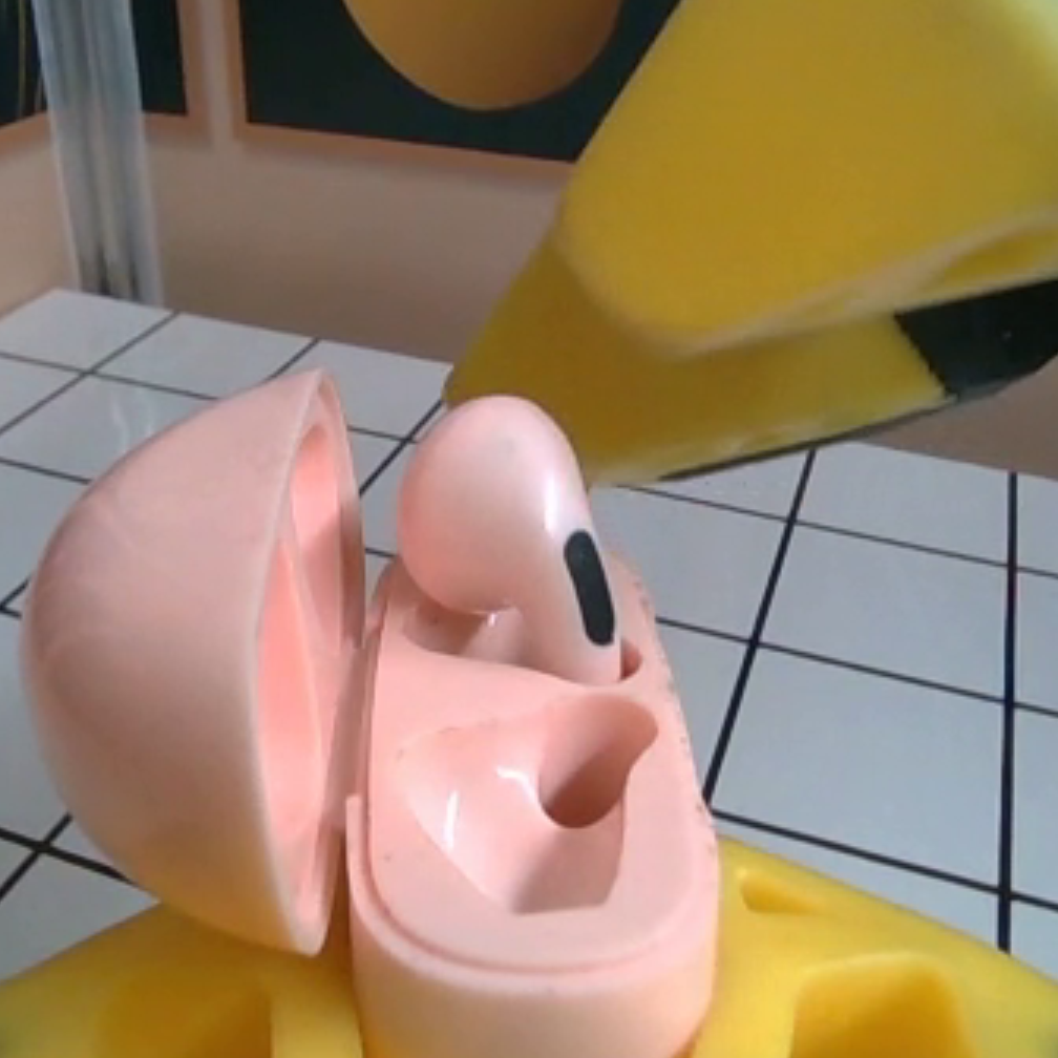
The distance from the camera to the pale pink charging case comes out to 3in.
The camera depth at the earbud is 3in.
